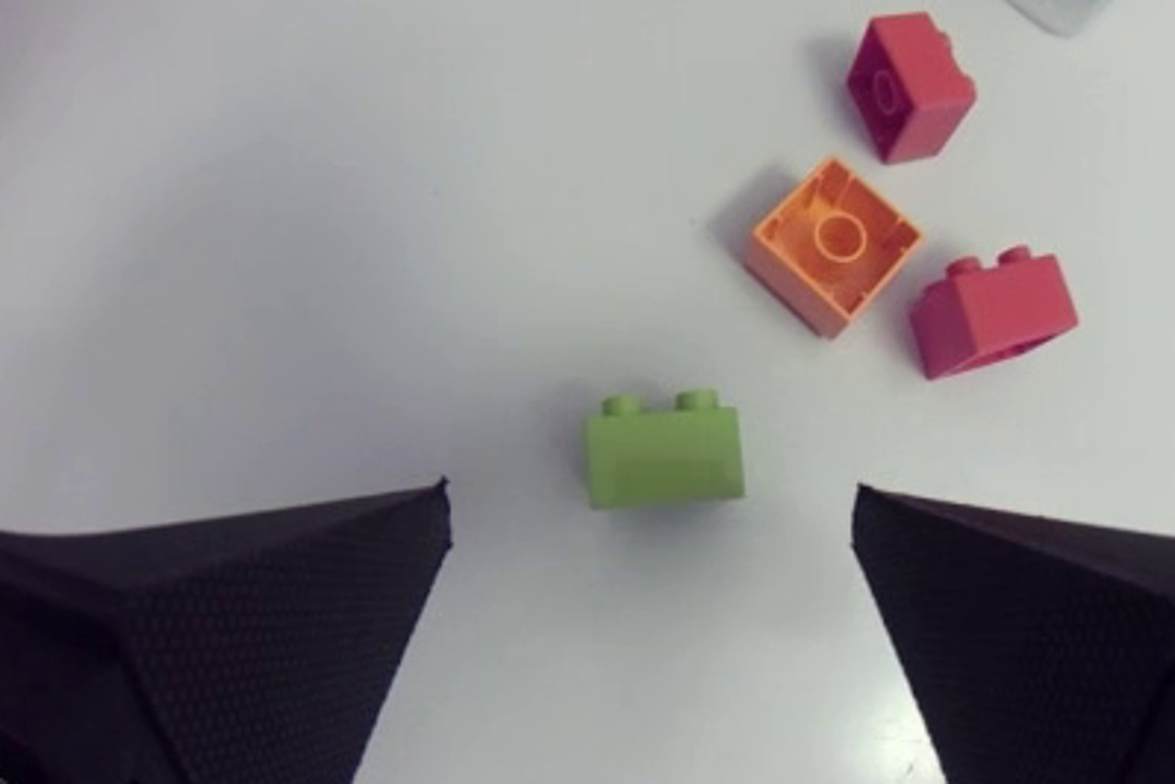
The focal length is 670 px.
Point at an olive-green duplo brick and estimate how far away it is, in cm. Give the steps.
Position in the image: (664, 452)
Opposite edges: (588, 454), (738, 442)
Size in the image = √((738 - 588)² + (454 - 442)²) = 150 px
Physical size ≈ 3.1 cm
Depth = focal length · physical size / size in the image = 670 · 3.1 / 150 = 13.8 cm
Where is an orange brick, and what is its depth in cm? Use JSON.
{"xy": [834, 243], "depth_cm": 16.5}
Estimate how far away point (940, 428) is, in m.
0.17
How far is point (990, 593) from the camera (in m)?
0.07
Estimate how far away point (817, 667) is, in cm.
15.1
